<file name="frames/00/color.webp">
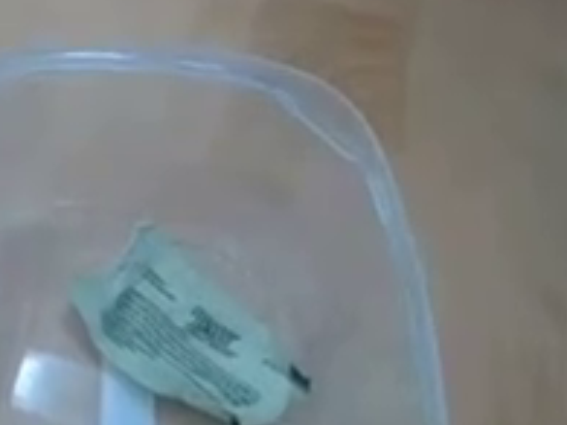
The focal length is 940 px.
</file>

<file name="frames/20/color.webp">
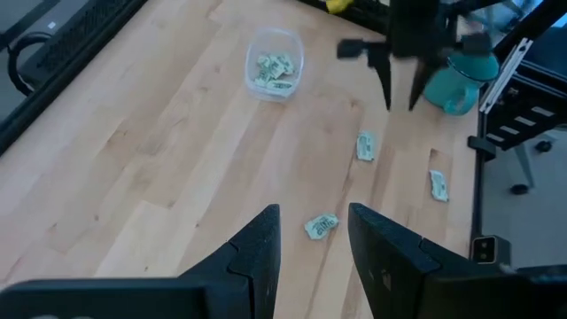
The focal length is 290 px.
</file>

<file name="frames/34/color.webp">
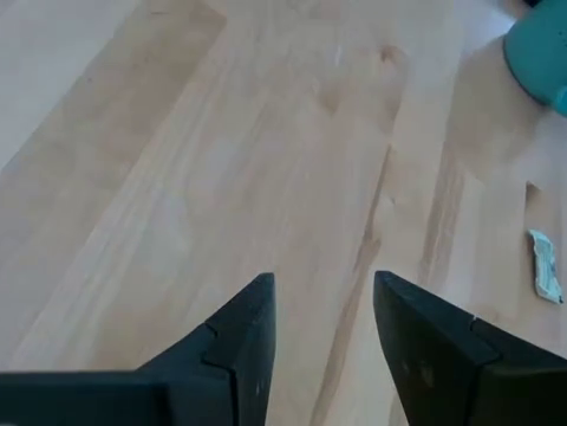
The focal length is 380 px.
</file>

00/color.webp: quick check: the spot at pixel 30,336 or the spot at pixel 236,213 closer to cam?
the spot at pixel 30,336
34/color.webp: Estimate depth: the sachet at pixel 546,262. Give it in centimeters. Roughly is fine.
30 centimetres
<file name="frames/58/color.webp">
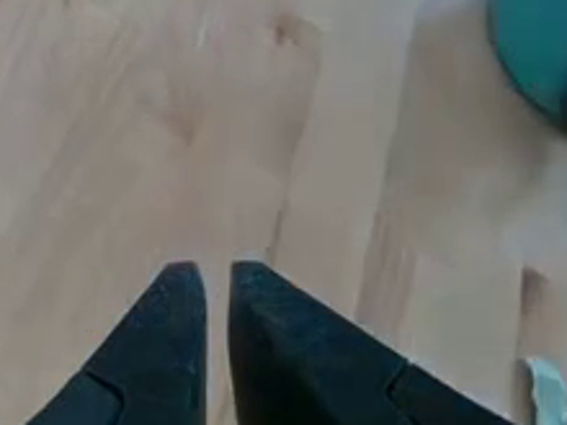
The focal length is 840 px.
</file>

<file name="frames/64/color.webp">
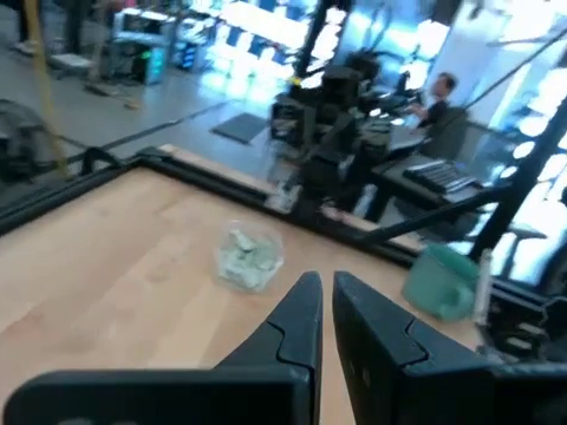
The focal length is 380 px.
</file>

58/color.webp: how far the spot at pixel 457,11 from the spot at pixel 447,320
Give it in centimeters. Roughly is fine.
19 centimetres
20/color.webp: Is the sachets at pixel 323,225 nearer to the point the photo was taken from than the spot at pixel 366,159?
yes
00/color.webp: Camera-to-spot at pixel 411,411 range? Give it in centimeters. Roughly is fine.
22 centimetres
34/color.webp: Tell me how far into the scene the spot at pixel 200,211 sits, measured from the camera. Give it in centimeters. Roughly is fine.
20 centimetres
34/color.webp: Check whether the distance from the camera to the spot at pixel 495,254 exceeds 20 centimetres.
yes
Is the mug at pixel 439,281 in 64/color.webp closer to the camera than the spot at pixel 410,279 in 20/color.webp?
no
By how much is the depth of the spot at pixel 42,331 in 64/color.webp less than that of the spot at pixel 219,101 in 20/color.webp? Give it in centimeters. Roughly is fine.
12 centimetres
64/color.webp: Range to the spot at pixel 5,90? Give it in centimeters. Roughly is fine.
316 centimetres
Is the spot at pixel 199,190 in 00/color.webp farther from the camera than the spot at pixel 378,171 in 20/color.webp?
no
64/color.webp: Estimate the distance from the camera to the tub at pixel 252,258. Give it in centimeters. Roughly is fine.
59 centimetres
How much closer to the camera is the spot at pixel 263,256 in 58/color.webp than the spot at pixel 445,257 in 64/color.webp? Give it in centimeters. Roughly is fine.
36 centimetres
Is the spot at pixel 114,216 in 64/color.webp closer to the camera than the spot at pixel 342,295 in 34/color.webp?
no
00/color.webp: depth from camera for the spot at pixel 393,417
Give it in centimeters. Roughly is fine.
22 centimetres
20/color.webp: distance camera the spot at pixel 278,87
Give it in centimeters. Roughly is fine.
52 centimetres
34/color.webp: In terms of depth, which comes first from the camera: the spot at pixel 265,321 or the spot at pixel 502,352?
the spot at pixel 502,352
